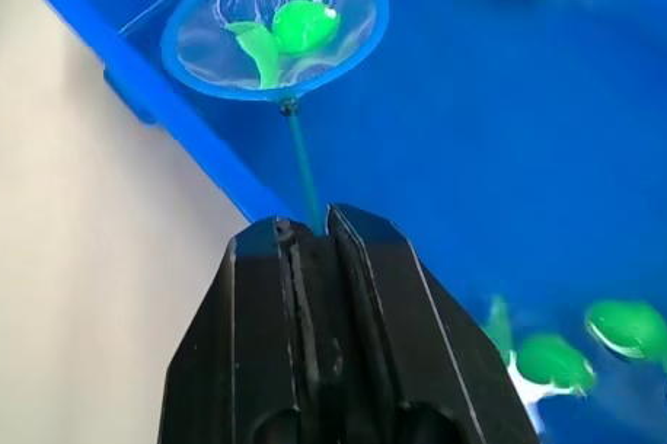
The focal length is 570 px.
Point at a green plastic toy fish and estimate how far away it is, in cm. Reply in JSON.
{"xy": [294, 29], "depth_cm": 19.4}
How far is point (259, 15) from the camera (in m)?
0.196
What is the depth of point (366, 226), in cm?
7.9
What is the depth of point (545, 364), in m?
0.187
